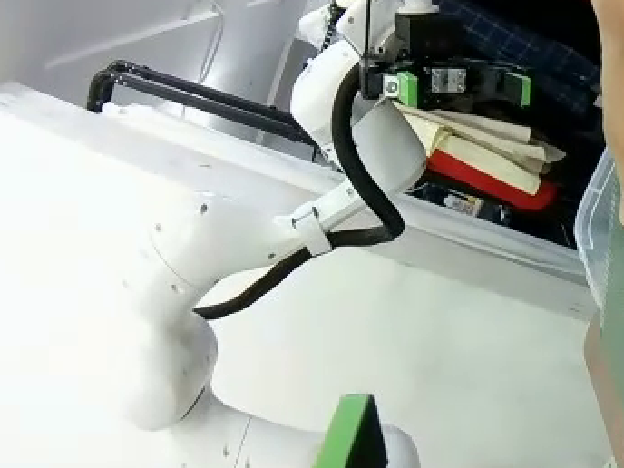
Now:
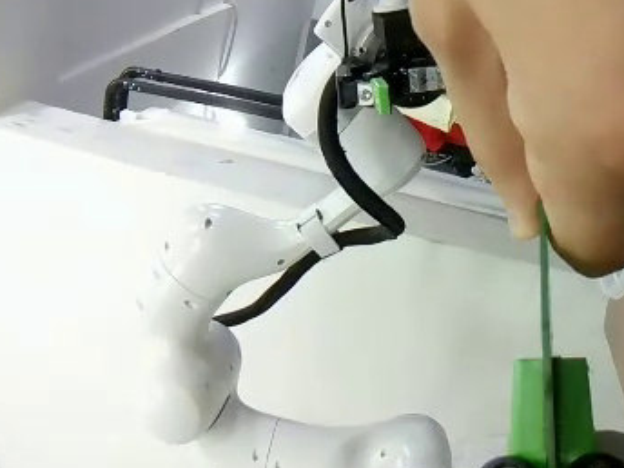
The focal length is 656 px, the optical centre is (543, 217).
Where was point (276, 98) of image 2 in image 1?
[259, 108]
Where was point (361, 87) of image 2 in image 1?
[388, 79]
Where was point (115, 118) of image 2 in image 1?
[97, 110]
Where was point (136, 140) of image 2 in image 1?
[119, 134]
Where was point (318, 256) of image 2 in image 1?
[309, 254]
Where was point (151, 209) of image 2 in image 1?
[126, 205]
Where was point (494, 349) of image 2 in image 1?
[457, 377]
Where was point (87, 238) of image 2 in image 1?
[59, 228]
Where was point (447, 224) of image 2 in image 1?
[418, 248]
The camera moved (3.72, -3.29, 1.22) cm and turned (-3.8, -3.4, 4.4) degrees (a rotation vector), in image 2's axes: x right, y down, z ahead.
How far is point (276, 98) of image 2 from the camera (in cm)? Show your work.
Same point in image 1: (259, 108)
Lens distortion: too large to triangulate
Depth ≈ 197.5 cm
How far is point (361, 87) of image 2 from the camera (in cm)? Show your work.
Same point in image 1: (388, 79)
Lens distortion: too large to triangulate
Depth ≈ 54.3 cm
